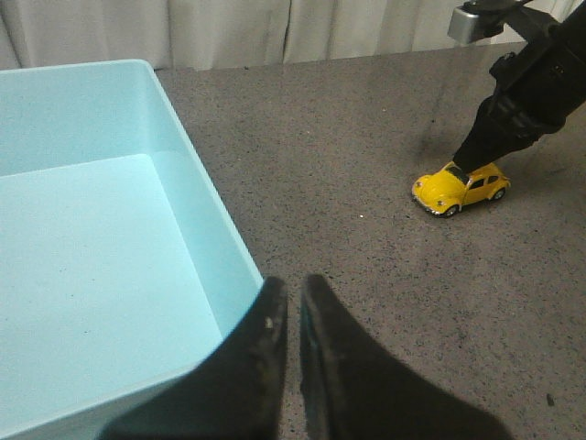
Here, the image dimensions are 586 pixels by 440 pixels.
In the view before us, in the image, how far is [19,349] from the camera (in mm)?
306

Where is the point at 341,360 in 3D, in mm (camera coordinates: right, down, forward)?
(8, 25, 72)

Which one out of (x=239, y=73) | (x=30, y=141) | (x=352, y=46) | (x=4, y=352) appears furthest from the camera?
(x=352, y=46)

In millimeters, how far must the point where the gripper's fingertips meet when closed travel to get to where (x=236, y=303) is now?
166

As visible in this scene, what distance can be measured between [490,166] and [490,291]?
139 mm

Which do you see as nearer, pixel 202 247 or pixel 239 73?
pixel 202 247

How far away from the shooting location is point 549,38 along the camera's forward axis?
344 millimetres

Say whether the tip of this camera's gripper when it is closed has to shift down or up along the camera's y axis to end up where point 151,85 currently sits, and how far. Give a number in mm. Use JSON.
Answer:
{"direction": "up", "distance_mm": 135}

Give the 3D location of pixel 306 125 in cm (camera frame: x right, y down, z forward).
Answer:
(1.6, -9.6, 56.9)

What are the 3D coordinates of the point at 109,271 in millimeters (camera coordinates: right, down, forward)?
(-146, 56, 361)

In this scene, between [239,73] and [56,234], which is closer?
[56,234]

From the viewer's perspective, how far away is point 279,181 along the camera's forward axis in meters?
0.477

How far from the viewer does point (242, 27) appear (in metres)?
0.623

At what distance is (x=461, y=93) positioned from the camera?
0.679m

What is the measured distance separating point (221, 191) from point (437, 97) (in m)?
0.378

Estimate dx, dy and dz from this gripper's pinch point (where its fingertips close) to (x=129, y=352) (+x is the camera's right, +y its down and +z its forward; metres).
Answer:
(-0.112, 0.071, 0.196)

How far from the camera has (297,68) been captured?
69.1cm

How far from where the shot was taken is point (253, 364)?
71mm

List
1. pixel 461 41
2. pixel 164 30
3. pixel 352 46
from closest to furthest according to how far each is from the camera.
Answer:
pixel 461 41 < pixel 164 30 < pixel 352 46

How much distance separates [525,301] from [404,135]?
0.259 meters

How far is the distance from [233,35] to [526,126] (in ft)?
1.342

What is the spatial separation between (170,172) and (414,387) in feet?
1.165

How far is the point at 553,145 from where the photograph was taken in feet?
1.933

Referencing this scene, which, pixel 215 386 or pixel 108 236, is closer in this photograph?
pixel 215 386

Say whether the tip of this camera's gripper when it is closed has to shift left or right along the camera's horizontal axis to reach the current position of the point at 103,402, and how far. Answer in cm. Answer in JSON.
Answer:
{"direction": "left", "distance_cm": 7.6}

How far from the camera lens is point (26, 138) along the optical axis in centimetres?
41.5

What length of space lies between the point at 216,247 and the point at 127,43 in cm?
41.2
